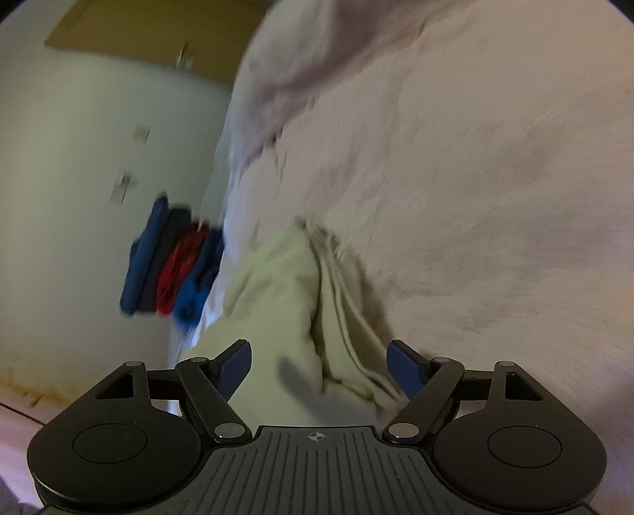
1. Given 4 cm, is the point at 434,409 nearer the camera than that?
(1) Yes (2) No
2
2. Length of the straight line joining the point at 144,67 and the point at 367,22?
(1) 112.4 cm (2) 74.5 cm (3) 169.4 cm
3
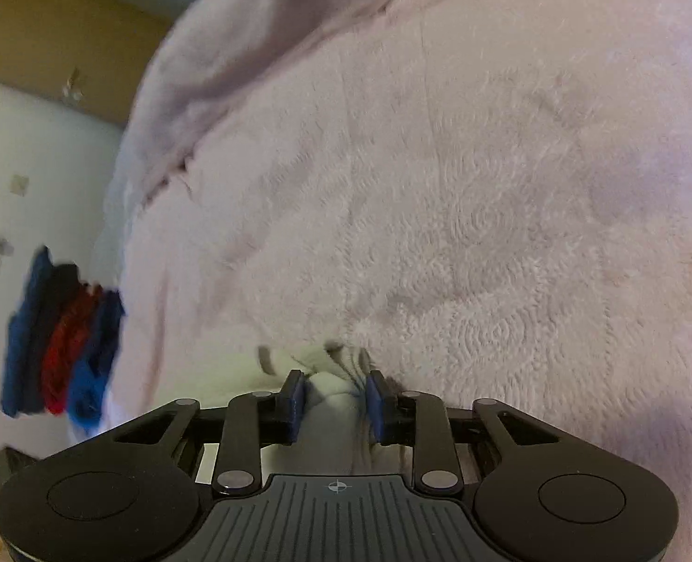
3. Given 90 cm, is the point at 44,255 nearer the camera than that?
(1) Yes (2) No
1
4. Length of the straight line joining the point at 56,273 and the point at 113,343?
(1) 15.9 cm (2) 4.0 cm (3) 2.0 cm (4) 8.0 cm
1
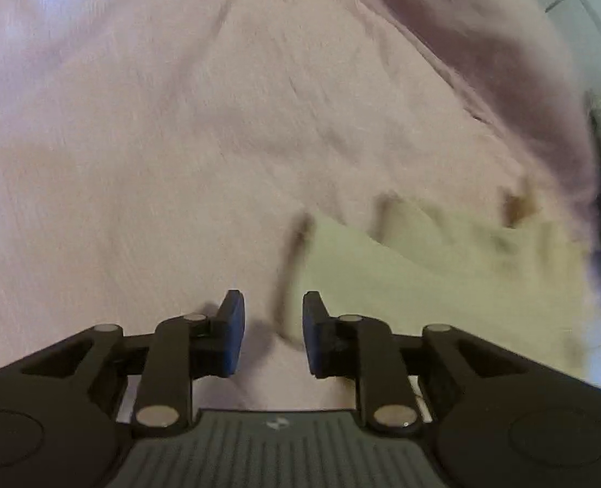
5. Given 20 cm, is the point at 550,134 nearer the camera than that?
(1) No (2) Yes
1
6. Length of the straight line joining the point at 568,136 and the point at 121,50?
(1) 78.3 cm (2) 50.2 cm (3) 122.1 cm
2
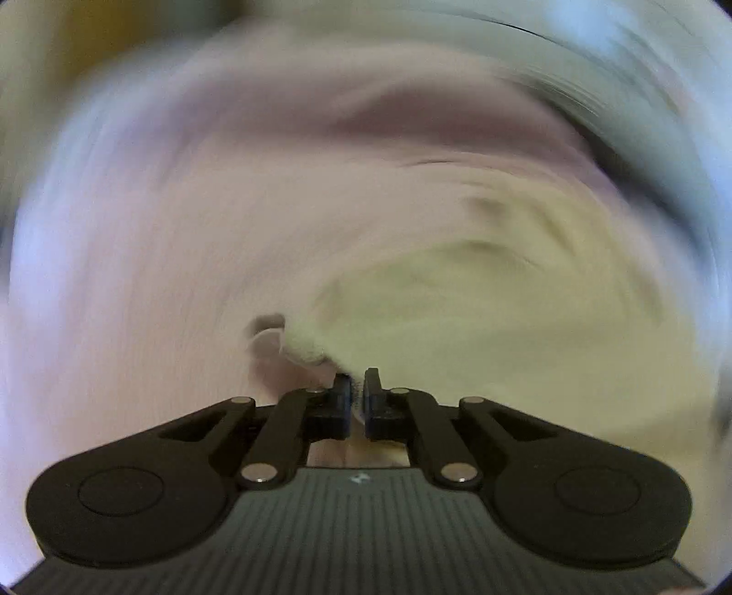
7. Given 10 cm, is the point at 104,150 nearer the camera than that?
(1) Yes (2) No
2
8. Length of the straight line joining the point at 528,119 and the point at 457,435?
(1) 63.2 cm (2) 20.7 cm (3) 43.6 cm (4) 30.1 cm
3
